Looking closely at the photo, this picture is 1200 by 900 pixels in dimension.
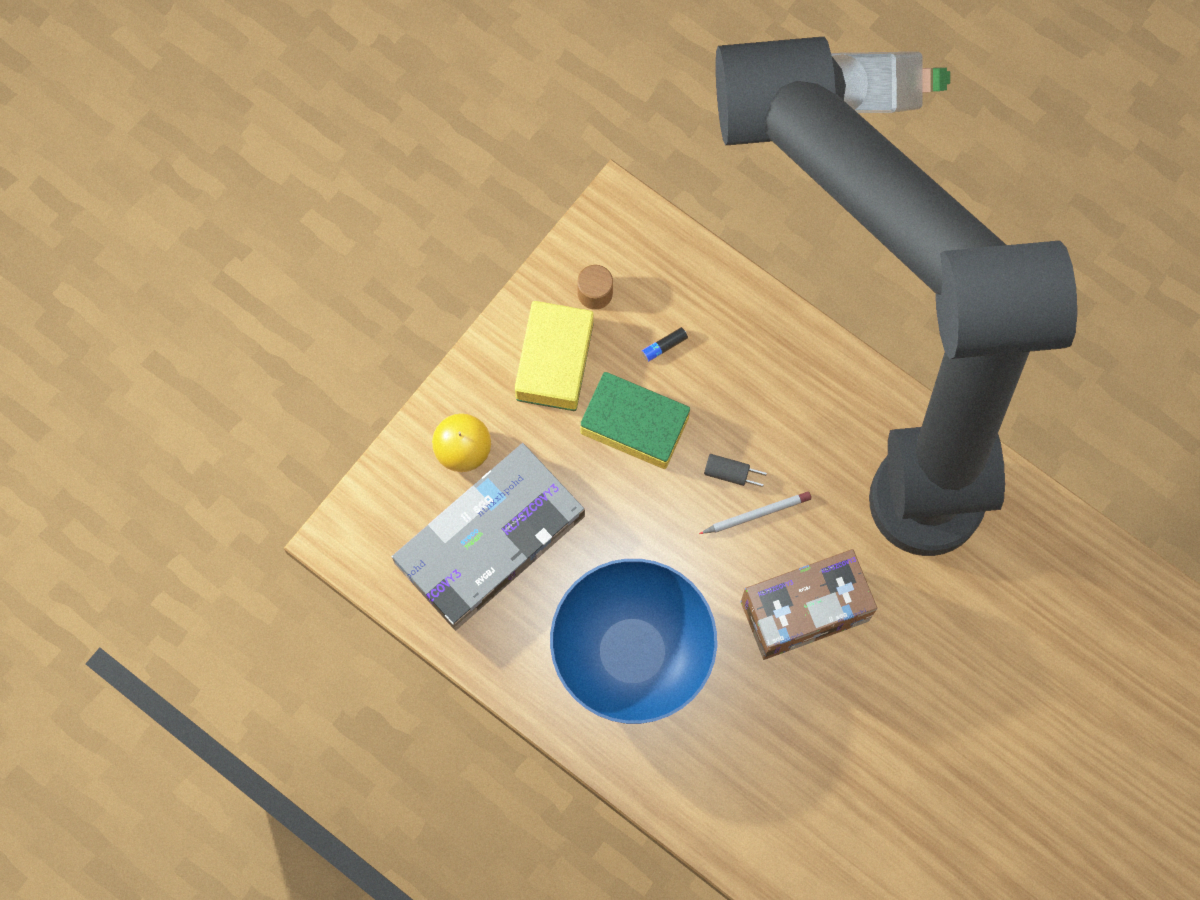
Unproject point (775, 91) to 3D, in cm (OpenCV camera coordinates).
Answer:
(15.7, -32.1, 189.1)

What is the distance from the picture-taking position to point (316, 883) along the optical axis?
290.6 centimetres

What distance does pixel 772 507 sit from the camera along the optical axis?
219.2 centimetres

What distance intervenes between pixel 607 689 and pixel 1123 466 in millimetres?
1218

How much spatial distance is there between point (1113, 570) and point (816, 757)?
368 millimetres

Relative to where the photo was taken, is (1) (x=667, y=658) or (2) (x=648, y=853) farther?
(2) (x=648, y=853)

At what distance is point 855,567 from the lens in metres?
2.11

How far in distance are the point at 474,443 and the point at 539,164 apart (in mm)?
1116

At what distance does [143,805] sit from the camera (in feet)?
9.62

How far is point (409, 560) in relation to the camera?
214.5 cm

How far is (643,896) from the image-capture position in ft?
9.53

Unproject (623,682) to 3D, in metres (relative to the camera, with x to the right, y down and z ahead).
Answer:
(0.024, 0.237, 2.147)

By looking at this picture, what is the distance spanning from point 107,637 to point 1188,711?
155.1cm

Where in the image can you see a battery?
[664, 344]

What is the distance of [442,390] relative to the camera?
2.23 meters

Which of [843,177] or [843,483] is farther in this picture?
[843,483]

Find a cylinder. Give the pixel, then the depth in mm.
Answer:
(595, 287), 2225 mm

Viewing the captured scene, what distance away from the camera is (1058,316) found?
5.637ft
